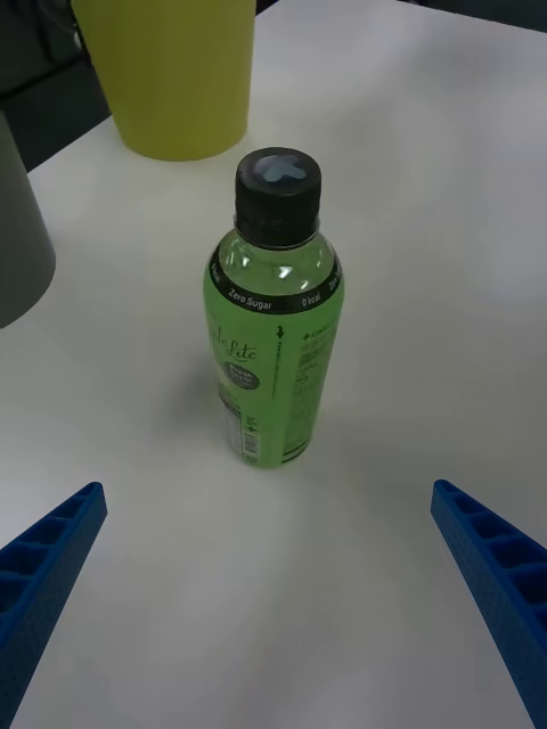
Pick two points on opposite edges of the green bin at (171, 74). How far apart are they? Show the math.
True size ≈ 16.1 cm
Opposite edges: (98, 80), (250, 80)
Size in the image = 250 - 98 = 152 px
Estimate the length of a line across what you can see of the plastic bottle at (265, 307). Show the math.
True size ≈ 6.0 cm
Opposite edges: (207, 317), (343, 296)
Size in the image = sqrt((343 - 207)^2 + (317 - 296)^2) = 138 px
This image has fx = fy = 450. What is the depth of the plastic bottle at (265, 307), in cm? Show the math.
Distance from the camera = focal length * true size / size in the image = 450 * 6.0 / 138 = 19.6 cm
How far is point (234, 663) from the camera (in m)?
0.24
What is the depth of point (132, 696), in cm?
23.6
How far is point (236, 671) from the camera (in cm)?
24.3
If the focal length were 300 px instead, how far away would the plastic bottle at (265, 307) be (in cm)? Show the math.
Distance from the camera = focal length * true size / size in the image = 300 * 6.0 / 138 = 13.0 cm
